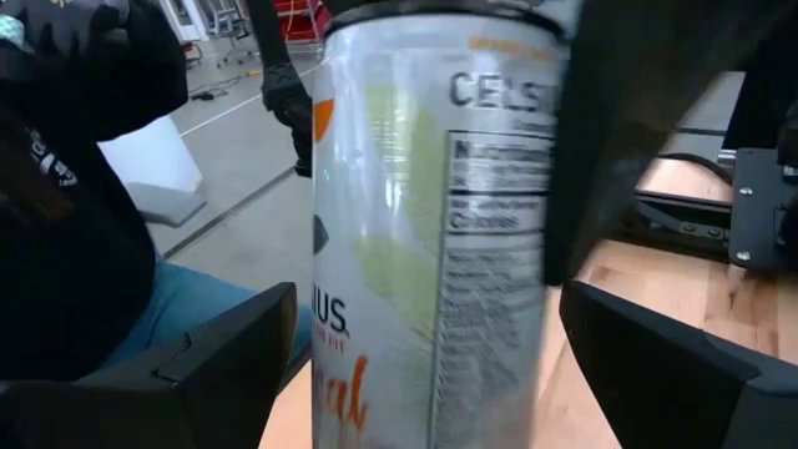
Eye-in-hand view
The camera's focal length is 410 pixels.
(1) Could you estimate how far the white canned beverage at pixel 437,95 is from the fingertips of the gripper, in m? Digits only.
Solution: 0.057
